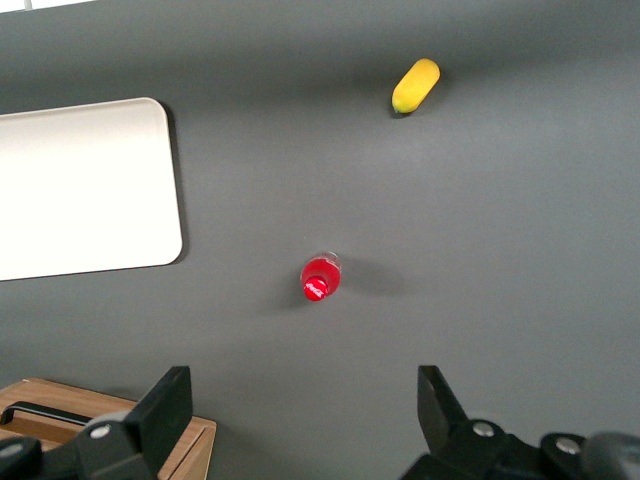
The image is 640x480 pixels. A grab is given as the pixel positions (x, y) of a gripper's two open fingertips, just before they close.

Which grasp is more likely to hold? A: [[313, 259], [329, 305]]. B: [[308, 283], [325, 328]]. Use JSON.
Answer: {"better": "A", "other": "finger_hits_object"}

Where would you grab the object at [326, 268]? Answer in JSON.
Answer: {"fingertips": [[296, 273], [339, 285]]}

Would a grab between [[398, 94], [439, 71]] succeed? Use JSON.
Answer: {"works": false, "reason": "finger_hits_object"}

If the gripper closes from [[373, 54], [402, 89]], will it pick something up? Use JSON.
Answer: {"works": false, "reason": "finger_hits_object"}

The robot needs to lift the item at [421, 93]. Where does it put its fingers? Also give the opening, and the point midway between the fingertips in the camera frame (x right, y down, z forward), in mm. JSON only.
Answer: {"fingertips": [[397, 75], [430, 100]], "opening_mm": 62, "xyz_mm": [134, -228, 576]}

